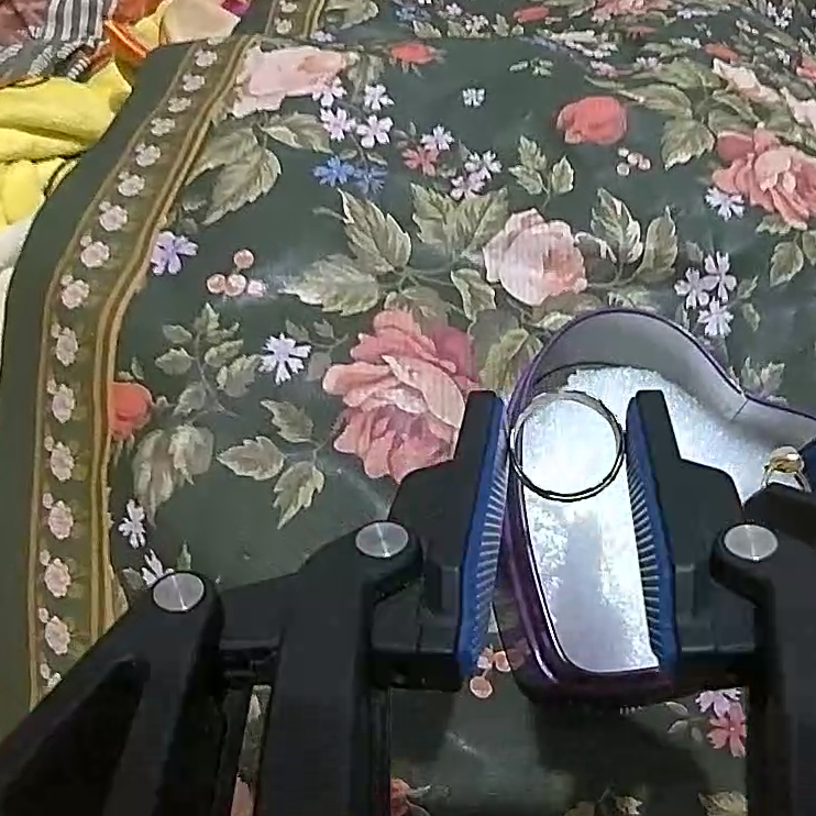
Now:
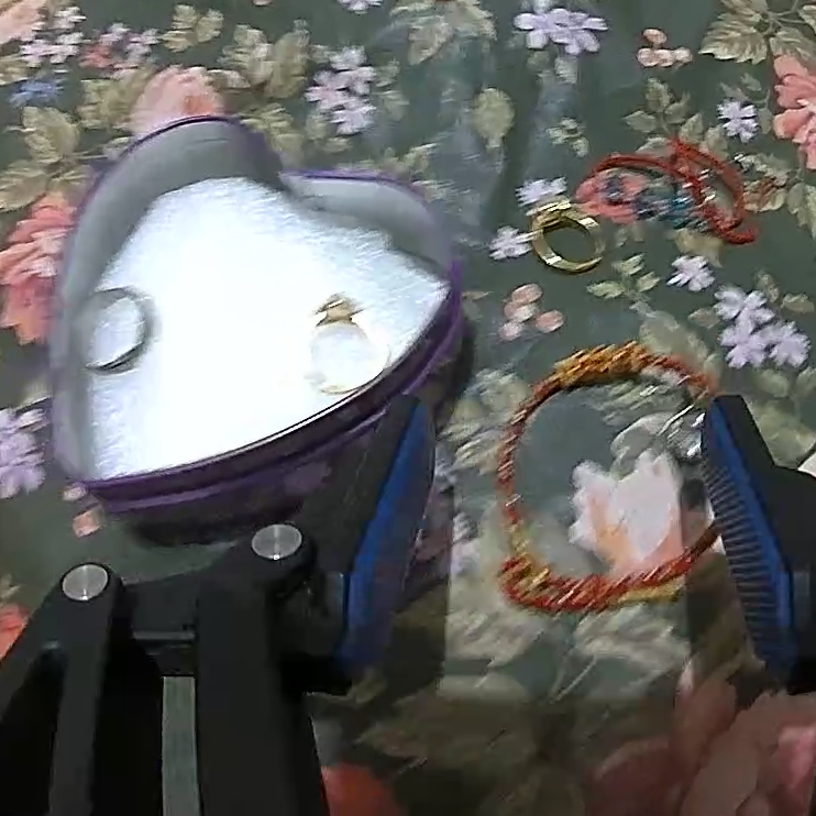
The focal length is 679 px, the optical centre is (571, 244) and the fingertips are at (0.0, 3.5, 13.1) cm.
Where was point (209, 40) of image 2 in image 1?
[567, 193]
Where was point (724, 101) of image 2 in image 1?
out of view
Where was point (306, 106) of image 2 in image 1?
[674, 298]
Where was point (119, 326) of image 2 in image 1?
[551, 498]
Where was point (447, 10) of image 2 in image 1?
[801, 240]
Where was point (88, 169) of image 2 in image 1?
[434, 295]
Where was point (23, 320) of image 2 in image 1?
[371, 452]
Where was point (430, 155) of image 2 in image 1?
[782, 374]
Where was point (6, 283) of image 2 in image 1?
[350, 404]
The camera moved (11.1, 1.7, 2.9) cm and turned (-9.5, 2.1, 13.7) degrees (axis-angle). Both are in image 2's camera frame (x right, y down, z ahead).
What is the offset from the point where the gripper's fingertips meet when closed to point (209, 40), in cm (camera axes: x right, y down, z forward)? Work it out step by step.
Match in image 1: (567, 193)
Lens distortion: too large to triangulate
Depth: about 21.3 cm
Right of the camera: about -13.2 cm
Down from the camera: about -7.4 cm
From the fingertips = (right, down, depth) - fingertips = (-13.2, -7.4, 21.3) - (0.0, 3.5, 13.1) = (-13.2, -10.9, 8.2) cm
Would closing now pinch that exact spot? no
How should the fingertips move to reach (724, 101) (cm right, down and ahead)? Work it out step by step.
Match in image 1: out of view, so can't triangulate
Depth: about 22.8 cm
Right of the camera: about 5.3 cm
Down from the camera: about -5.0 cm
From the fingertips = (right, down, depth) - fingertips = (5.3, -5.0, 22.8) - (0.0, 3.5, 13.1) = (5.3, -8.5, 9.7) cm
Would closing now pinch that exact spot? no
